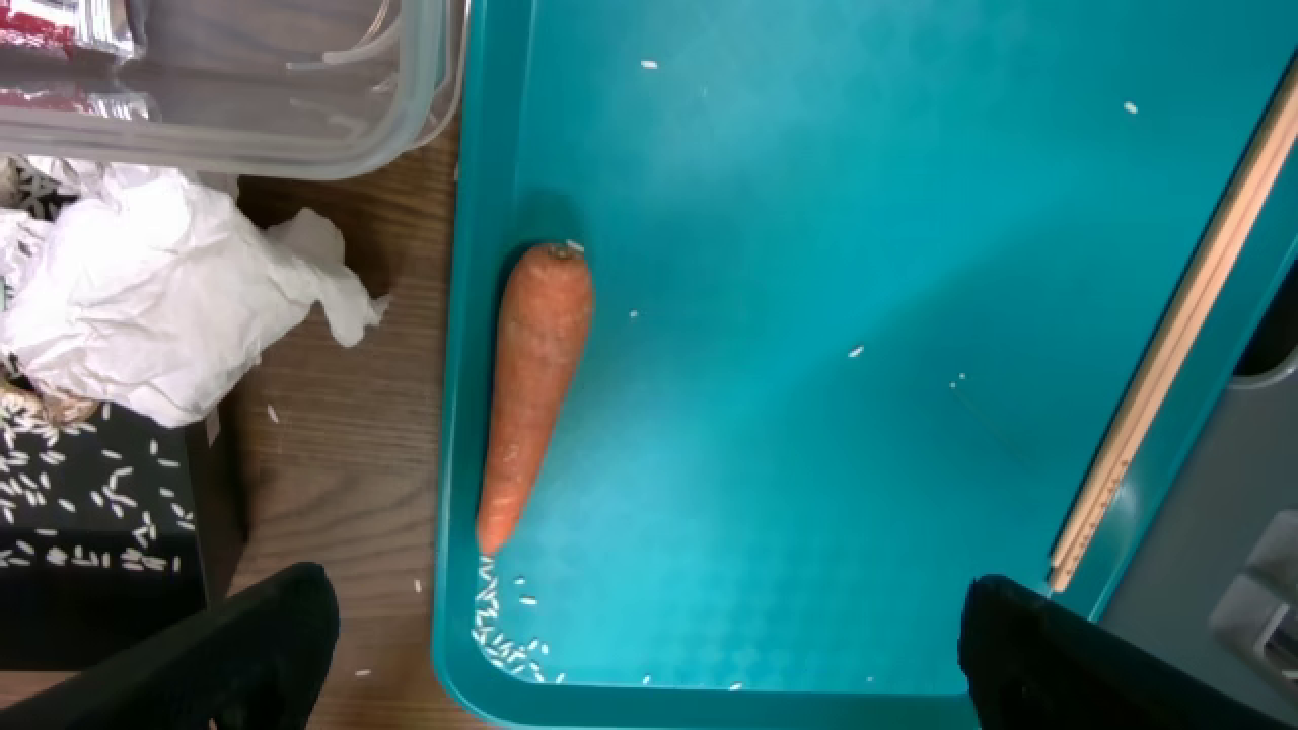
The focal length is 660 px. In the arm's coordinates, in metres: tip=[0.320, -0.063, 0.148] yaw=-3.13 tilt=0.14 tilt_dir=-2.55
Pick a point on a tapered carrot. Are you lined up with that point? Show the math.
Tapered carrot: at (548, 307)
Spot straight below the gripper: (598, 302)
Error right in the image ≈ -0.017 m
Error up in the image ≈ 0.006 m
Image right, in the arm's axes = (cos(yaw), sin(yaw)) = (cos(-3.13), sin(-3.13)) = (-1.000, -0.012)
Image up, in the arm's axes = (-sin(yaw), cos(yaw)) = (0.012, -1.000)
Move = error right × image right + error up × image up = -0.017 × (-1.000, -0.012) + 0.006 × (0.012, -1.000) = (0.017, -0.006) m
Goal = tip + move = (0.320, -0.063) + (0.017, -0.006) = (0.337, -0.069) m
Distance to move = √(0.017² + (-0.006)²) = 0.018 m
Lined up (within 0.02 m)? 0.018 < 0.02, so yes
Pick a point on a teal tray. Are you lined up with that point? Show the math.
Teal tray: at (885, 211)
Spot straight below the gripper: (598, 302)
Error right in the image ≈ 0.101 m
Error up in the image ≈ 0.031 m
Image right, in the arm's axes = (cos(yaw), sin(yaw)) = (cos(-3.13), sin(-3.13)) = (-1.000, -0.012)
Image up, in the arm's axes = (-sin(yaw), cos(yaw)) = (0.012, -1.000)
Move = error right × image right + error up × image up = 0.101 × (-1.000, -0.012) + 0.031 × (0.012, -1.000) = (-0.101, -0.032) m
Goal = tip + move = (0.320, -0.063) + (-0.101, -0.032) = (0.219, -0.095) m
Distance to move = √((-0.101)² + (-0.032)²) = 0.106 m
Lined up (within 0.02 m)? 0.106 ≥ 0.02, so no
